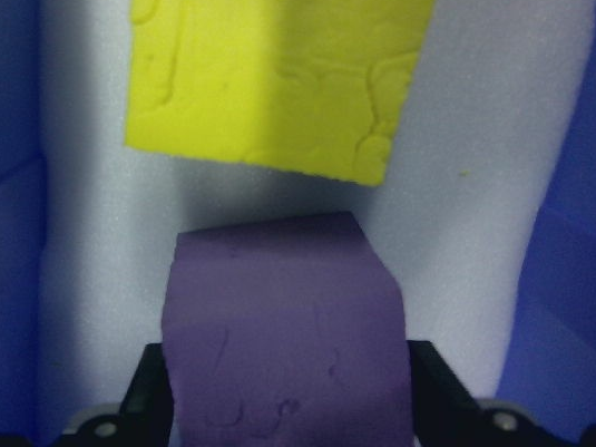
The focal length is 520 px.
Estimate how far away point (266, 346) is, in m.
0.119
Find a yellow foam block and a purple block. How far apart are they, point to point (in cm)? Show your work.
Yellow foam block: at (281, 22), depth ≈ 10.2 cm
Purple block: at (285, 351), depth ≈ 12.0 cm
Difference across the image ≈ 7.1 cm
Depth difference = 12.0 − 10.2 = 1.8 cm
Straight-line distance = √(difference across the image² + depth difference²) = √(7.1² + 1.8²) = 7.3 cm
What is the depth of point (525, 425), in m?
0.104
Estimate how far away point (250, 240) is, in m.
0.160
